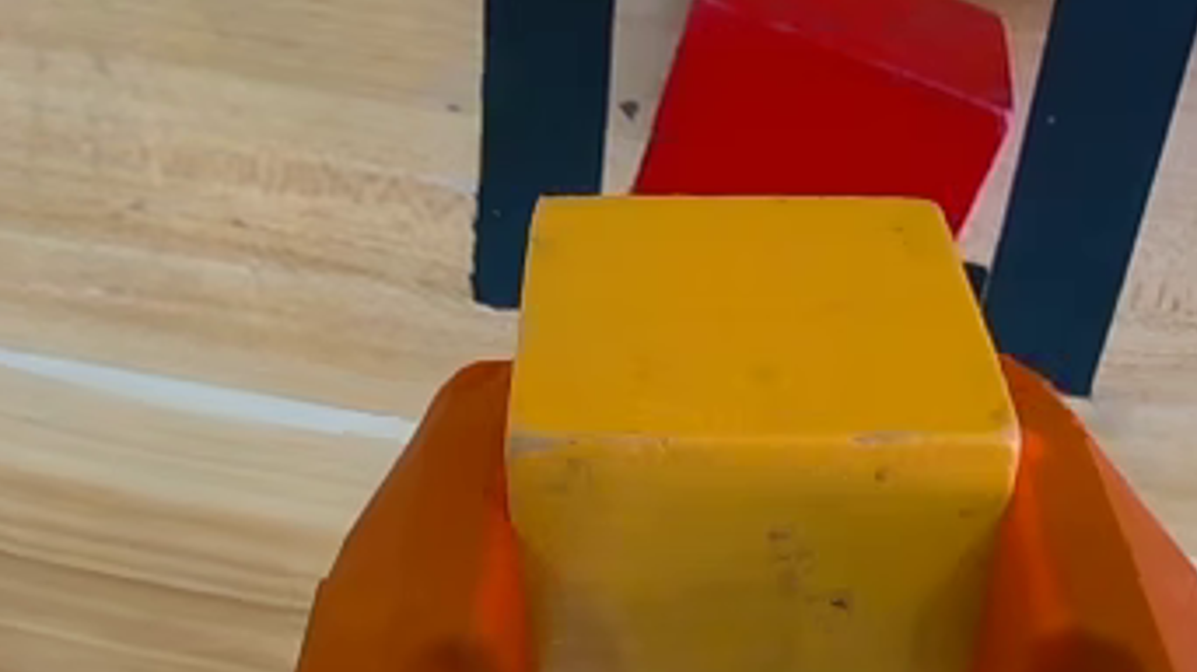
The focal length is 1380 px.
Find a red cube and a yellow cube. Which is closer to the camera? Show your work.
Red cube: at (831, 78), depth ≈ 16.0 cm
Yellow cube: at (761, 411), depth ≈ 11.6 cm
Depths: 11.6 < 16.0
Closer: yellow cube
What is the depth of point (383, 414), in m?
0.246
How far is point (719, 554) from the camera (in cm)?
12.0
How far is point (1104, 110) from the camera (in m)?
0.197
